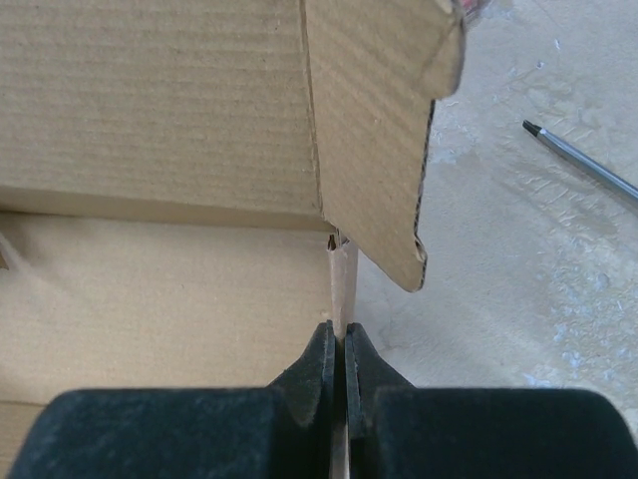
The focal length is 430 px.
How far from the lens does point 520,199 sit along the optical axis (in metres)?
0.21

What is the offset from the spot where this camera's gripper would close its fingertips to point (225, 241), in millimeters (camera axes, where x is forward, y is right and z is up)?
(31, -45, 27)

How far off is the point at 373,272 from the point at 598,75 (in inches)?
6.00

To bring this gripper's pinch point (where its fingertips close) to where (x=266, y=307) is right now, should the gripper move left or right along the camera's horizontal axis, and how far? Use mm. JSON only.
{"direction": "left", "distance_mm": 29}

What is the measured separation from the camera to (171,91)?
0.394 ft

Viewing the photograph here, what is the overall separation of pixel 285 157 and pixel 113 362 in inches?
4.97

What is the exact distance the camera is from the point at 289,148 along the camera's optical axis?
4.90 inches

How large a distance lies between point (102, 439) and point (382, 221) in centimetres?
7.0

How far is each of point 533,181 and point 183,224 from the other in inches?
6.67

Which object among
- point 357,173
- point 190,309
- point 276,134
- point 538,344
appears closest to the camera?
point 357,173

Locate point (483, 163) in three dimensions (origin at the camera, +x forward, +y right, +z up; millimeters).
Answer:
(222, 87, 40)

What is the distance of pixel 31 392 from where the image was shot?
0.641 ft

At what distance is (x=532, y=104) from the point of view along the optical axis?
0.22 metres

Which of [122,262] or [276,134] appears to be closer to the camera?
[276,134]

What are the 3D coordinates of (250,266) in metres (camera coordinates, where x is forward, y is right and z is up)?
(0.178, -0.027, -0.011)

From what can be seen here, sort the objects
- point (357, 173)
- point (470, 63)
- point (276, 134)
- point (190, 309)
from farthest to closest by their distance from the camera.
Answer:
point (470, 63)
point (190, 309)
point (276, 134)
point (357, 173)

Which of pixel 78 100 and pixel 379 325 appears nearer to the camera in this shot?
pixel 78 100

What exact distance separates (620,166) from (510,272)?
0.07 metres

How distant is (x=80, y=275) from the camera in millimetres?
190

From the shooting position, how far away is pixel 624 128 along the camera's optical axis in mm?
203

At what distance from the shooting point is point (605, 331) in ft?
0.65

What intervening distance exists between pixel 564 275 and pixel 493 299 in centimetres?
3.6

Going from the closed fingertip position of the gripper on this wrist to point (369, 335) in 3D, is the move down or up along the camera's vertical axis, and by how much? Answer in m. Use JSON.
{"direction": "down", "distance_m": 0.024}

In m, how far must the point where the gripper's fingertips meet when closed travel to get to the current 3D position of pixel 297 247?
0.04

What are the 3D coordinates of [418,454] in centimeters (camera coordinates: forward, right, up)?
(3.1, 0.7, -1.6)

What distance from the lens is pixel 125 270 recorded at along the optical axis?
187 mm

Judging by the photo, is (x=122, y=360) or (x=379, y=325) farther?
(x=379, y=325)
